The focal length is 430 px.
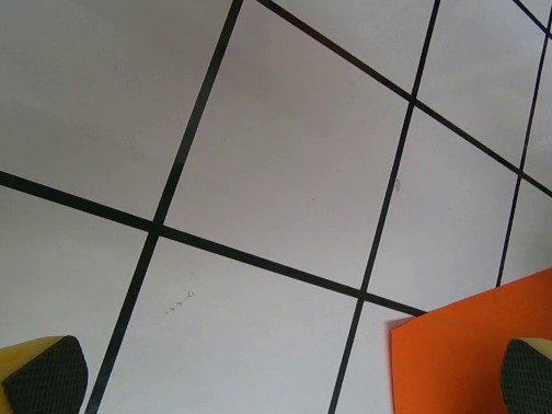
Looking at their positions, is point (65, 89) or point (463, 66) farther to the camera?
point (463, 66)

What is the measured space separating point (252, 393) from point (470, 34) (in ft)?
0.716

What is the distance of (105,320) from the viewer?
145 millimetres

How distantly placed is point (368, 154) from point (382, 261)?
0.167 feet

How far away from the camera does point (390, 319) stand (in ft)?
0.682

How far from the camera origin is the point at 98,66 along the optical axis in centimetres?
14.3

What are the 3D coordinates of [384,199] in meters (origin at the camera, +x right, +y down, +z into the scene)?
(0.052, -0.003, 0.206)

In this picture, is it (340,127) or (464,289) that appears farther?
(464,289)

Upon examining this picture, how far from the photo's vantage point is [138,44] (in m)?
0.149

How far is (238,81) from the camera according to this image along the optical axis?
168 millimetres

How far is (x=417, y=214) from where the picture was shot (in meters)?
0.217

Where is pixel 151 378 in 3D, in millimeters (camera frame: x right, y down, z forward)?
(-43, 60, 152)

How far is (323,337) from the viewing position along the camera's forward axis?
7.41 inches

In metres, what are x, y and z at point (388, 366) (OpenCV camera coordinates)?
(0.054, 0.076, 0.207)

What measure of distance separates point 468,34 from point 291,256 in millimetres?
165

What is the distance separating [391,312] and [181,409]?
0.346ft

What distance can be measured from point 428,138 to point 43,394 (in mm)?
198

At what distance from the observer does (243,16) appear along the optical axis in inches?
6.66

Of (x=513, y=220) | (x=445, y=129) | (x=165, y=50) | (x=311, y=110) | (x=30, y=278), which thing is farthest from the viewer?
(x=513, y=220)

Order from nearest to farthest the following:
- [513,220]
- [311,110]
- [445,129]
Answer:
[311,110], [445,129], [513,220]

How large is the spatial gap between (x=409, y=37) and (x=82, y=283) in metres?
0.185

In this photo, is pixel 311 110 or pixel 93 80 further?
pixel 311 110

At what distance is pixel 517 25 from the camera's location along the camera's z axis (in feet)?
0.853
